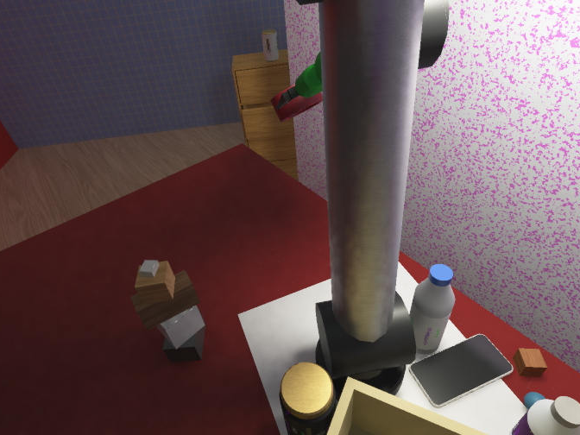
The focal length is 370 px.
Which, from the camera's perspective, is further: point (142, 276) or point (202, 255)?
point (202, 255)

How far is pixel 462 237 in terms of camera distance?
3.019 feet

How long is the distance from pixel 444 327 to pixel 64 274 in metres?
0.776

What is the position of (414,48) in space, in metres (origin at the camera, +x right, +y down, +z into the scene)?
(0.097, -0.132, 0.290)

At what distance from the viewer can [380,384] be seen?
0.545 meters

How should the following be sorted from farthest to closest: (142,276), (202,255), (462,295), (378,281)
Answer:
(202,255)
(462,295)
(142,276)
(378,281)

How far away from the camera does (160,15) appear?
2.508m

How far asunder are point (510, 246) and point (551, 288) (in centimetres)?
11.4

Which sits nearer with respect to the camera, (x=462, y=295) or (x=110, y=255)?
(x=462, y=295)

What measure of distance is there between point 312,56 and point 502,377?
88.9 centimetres

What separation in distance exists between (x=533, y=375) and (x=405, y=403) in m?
0.267

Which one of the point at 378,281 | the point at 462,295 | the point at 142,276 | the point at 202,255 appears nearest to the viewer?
the point at 378,281

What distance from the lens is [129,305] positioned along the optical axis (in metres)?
0.732

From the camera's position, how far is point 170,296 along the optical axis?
21.19 inches

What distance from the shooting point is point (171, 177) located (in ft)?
3.492

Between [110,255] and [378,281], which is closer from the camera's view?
[378,281]

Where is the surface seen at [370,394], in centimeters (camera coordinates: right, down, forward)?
(9.9, 21.6, 45.3)

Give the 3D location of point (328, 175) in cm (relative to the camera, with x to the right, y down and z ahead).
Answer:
(3.9, -4.3, 37.8)

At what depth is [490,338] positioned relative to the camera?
623mm

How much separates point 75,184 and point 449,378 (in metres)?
2.711

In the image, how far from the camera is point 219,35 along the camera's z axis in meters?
2.629

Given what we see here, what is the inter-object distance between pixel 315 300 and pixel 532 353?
0.353 meters

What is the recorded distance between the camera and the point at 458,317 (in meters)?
0.657
